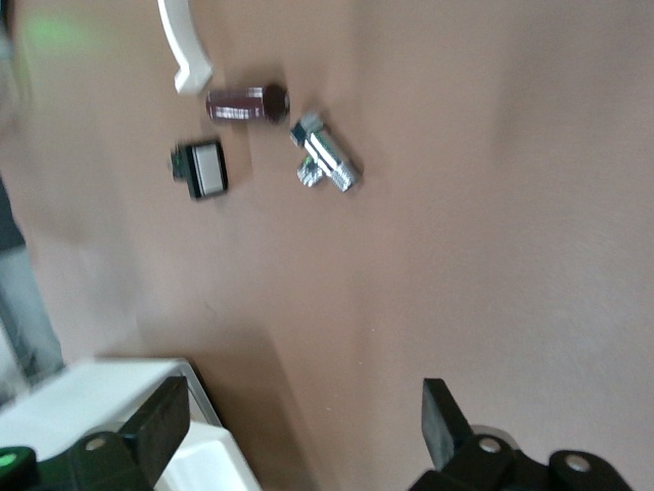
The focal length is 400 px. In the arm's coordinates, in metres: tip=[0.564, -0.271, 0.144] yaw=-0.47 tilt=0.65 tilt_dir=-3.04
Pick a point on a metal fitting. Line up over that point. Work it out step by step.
Metal fitting: at (325, 155)
Spot straight below the gripper: (430, 260)
Gap right in the image ≈ -0.074 m
Gap up in the image ≈ 0.071 m
Image right, in the arm's axes = (cos(yaw), sin(yaw)) = (cos(-0.47), sin(-0.47)) = (0.892, -0.453)
Image up, in the arm's axes = (-sin(yaw), cos(yaw)) = (0.453, 0.892)
Move = gap right × image right + gap up × image up = -0.074 × (0.892, -0.453) + 0.071 × (0.453, 0.892) = (-0.034, 0.097) m
Target = tip + move = (0.564, -0.271) + (-0.034, 0.097) = (0.530, -0.174) m
Length of the move = √((-0.034)² + 0.097²) = 0.103 m
Lined up already (within 0.02 m)? 0.103 ≥ 0.02, so no
